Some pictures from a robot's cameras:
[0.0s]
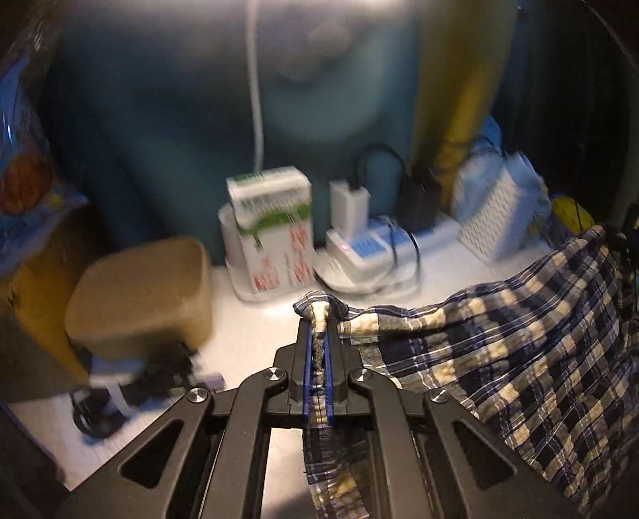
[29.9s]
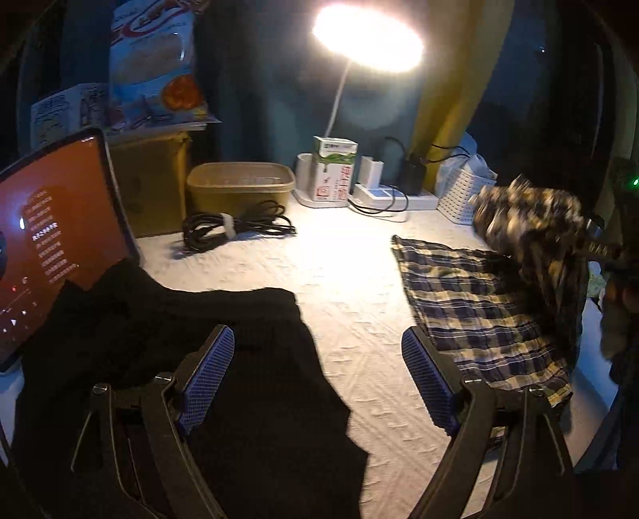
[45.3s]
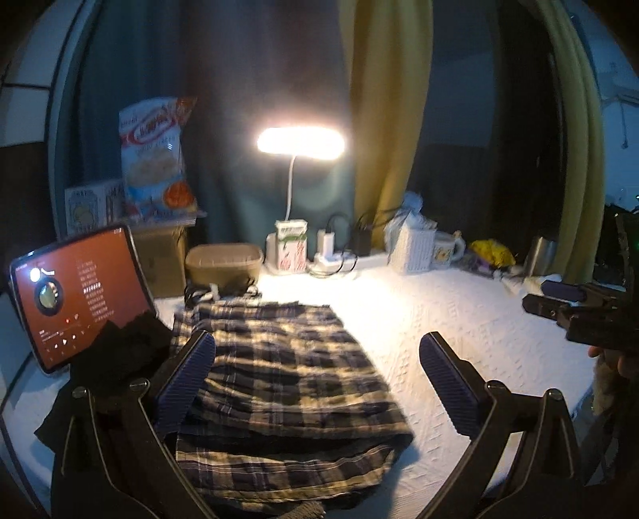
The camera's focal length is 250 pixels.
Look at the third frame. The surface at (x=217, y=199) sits 52.9 centimeters from the camera.
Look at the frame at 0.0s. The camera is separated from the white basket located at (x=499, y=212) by 24.3 centimeters.
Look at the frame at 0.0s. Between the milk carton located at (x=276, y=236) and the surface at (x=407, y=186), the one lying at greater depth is the surface at (x=407, y=186).
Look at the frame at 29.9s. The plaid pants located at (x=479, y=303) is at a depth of 26.3 centimeters.
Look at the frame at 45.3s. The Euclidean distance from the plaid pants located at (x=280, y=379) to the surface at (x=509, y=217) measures 124.1 centimeters.
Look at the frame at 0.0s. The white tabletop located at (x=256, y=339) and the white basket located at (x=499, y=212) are 31.7 centimeters apart.
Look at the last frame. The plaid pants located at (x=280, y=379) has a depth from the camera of 23.5 centimeters.
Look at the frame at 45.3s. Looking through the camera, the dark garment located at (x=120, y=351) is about 23.2 centimeters away.
